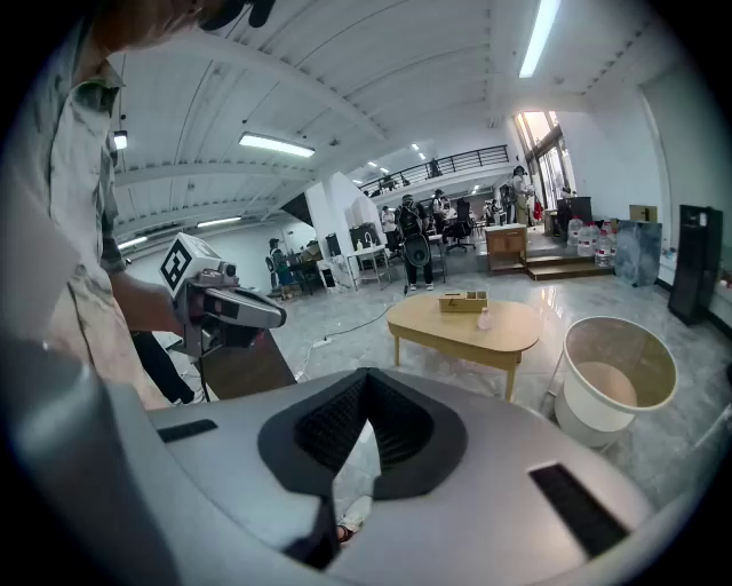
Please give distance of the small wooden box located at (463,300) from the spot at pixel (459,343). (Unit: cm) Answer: My estimate is 33.0 centimetres.
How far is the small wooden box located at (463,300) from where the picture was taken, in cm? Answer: Around 105.8 centimetres.
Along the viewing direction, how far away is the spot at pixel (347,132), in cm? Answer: 247.3 centimetres.
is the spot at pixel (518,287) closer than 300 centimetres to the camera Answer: yes
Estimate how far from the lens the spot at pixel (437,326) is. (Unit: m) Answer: Maybe 1.027 metres.
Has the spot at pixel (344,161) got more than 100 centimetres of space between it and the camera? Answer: yes
